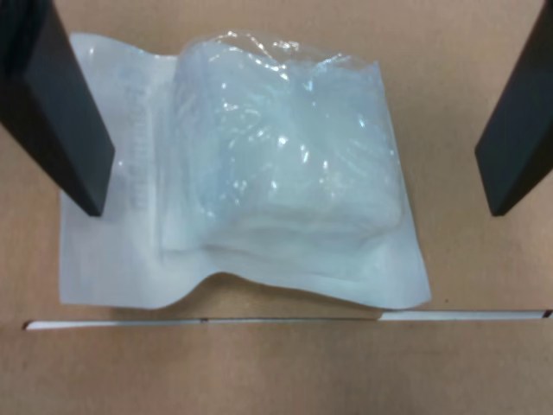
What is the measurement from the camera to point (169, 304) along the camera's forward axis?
12.2cm

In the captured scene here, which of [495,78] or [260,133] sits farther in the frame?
[495,78]

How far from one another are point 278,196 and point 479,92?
0.10 metres

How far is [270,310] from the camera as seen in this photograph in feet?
0.41

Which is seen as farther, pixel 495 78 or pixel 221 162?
pixel 495 78

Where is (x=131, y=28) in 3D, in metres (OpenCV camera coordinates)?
(-0.044, -0.053, 0.160)

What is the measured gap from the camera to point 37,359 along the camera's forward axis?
4.44 inches

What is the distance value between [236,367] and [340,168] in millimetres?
49

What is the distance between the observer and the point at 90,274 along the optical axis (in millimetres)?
117

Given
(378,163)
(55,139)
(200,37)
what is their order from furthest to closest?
1. (200,37)
2. (378,163)
3. (55,139)

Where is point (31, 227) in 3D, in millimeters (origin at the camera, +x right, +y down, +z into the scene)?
(-58, 5, 126)

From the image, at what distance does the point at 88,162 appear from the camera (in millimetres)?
104

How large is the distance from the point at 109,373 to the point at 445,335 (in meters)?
0.08

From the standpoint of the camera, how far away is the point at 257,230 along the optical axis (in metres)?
0.11

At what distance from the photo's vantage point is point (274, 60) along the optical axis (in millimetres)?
117

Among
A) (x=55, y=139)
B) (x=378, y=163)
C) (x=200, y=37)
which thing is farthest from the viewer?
(x=200, y=37)

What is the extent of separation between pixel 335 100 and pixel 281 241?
0.03m

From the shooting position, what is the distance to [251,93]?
0.359 feet

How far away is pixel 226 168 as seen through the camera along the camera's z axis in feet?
0.34

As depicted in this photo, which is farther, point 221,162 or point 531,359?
point 531,359

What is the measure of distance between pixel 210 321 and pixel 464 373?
60mm

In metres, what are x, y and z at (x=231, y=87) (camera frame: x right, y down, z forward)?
(-0.010, -0.024, 0.109)

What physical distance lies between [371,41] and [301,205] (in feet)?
0.29
